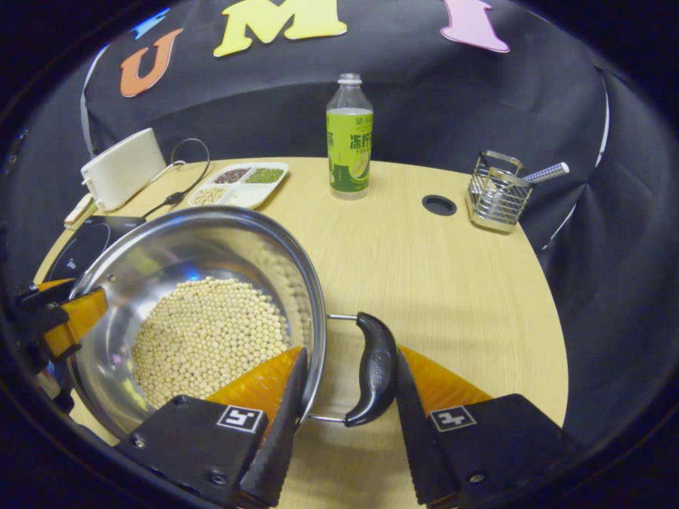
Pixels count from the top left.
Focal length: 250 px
Estimate how far from the lens the spot at [448, 377] is. 94 millimetres, roughly.
If you stretched a string from the green bottle at pixel [349, 142] straight to the spot at [532, 273], how long would it be? 320 millimetres
